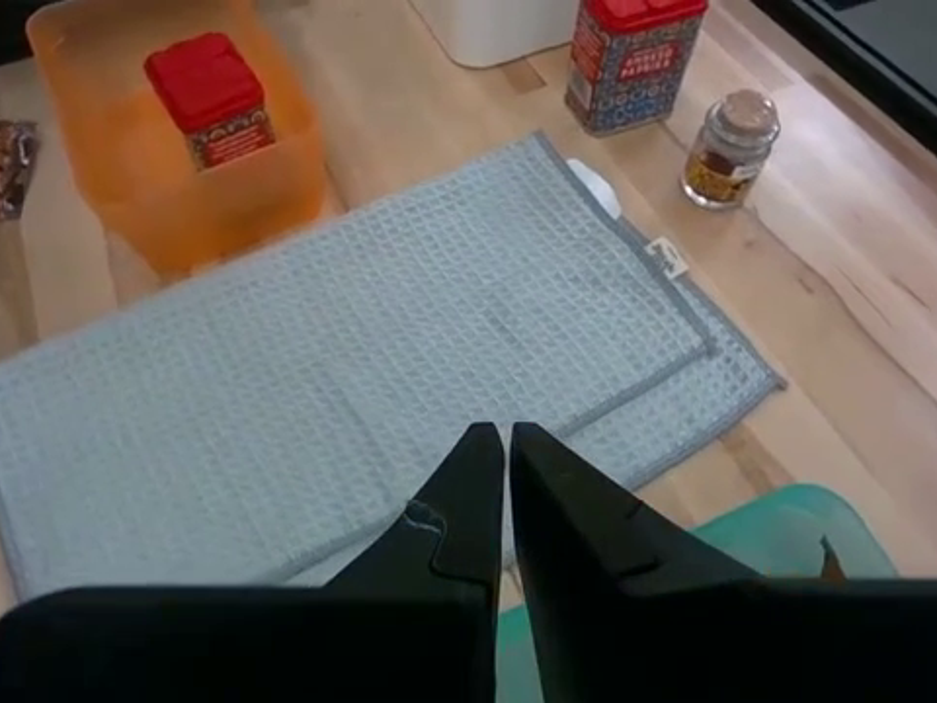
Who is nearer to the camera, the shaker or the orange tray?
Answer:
the shaker
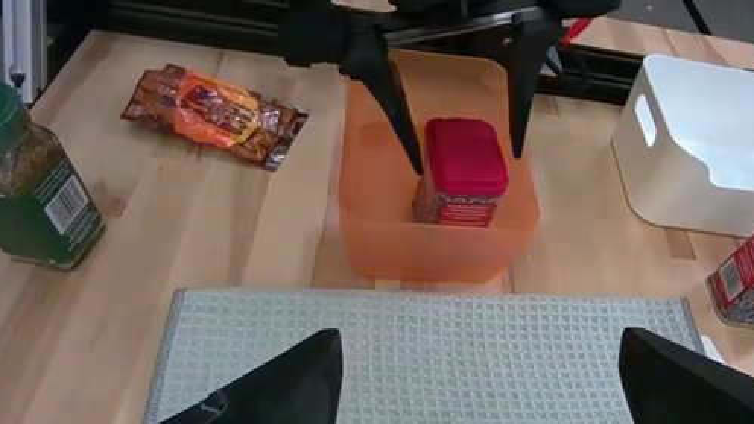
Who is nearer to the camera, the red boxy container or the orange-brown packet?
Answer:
the red boxy container
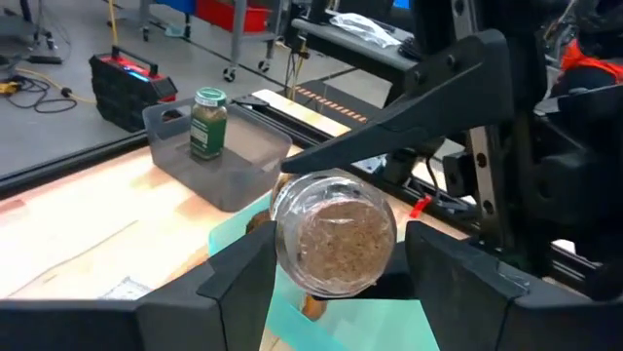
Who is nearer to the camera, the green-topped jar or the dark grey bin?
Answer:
the dark grey bin
